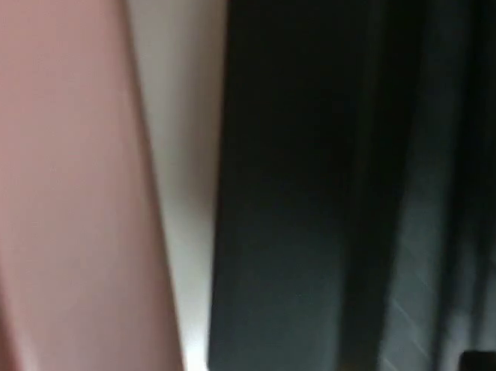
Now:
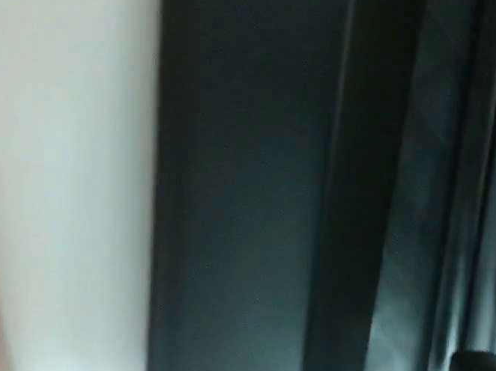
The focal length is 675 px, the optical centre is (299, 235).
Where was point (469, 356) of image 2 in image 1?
on the gripper
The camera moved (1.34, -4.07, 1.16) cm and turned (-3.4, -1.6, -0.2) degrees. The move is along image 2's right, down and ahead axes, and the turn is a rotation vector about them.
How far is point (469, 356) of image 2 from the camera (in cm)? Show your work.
Match in image 1: it moves with the camera, so can't triangulate
Depth by eye ≈ 11.0 cm
